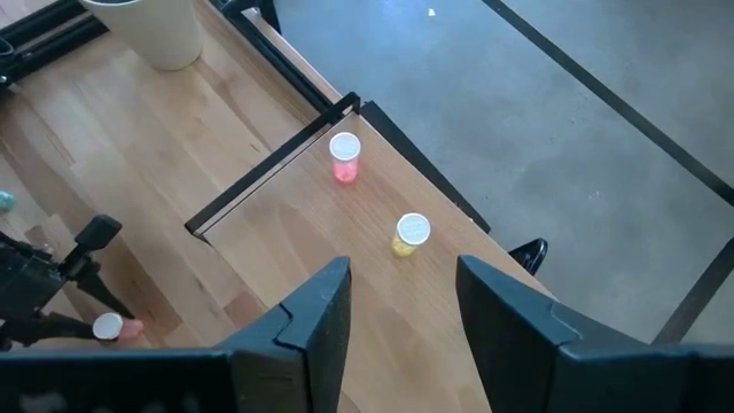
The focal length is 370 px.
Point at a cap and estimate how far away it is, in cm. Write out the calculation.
Location: (414, 225)
Opposite edges: (397, 228), (430, 228)
Size in pixels = 430 - 397 = 33 px
True size ~ 2.7 cm
Distance from the camera = focal length * true size / size in pixels = 370 * 2.7 / 33 = 30.3 cm
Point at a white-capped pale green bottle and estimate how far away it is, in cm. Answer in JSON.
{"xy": [12, 200], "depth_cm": 48.6}
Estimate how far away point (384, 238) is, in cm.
36.3
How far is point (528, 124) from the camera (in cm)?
155.5
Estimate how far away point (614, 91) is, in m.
1.648
